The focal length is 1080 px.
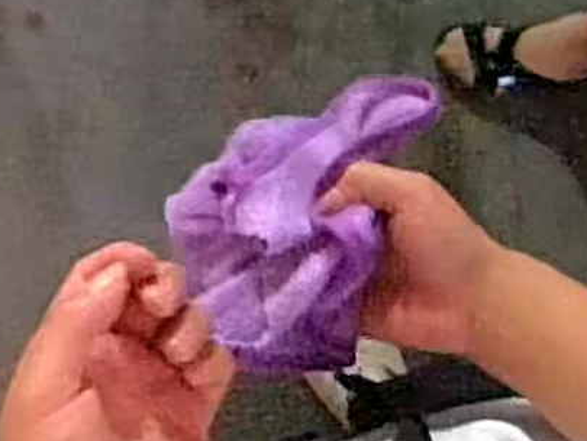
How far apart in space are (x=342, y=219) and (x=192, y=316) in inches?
4.37

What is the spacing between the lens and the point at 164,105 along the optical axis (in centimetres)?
142.8

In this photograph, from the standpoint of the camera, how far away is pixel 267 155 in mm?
528

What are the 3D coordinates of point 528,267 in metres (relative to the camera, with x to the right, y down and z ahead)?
(0.108, 0.022, 0.495)

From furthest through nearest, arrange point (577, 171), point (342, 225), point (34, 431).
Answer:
point (577, 171)
point (342, 225)
point (34, 431)

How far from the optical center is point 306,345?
1.778 feet

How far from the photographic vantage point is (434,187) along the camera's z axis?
0.508 meters

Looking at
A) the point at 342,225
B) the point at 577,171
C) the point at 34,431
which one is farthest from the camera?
the point at 577,171

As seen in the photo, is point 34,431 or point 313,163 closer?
point 34,431

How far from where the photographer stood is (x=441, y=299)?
1.671 feet

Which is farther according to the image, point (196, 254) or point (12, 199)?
point (12, 199)

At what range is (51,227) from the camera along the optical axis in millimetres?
1396

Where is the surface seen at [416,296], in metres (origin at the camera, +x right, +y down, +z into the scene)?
(0.059, 0.036, 0.514)

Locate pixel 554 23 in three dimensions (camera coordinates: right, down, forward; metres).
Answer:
(0.306, -0.231, 1.253)

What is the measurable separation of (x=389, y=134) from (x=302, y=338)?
4.37 inches

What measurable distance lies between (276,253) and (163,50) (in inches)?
37.97

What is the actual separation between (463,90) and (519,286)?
889 mm

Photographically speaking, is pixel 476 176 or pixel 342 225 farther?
pixel 476 176

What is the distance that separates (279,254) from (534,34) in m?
0.844

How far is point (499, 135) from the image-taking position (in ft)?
4.468

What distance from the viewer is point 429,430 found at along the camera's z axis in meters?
0.534

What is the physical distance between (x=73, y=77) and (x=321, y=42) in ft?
1.086

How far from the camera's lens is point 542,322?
1.603 ft
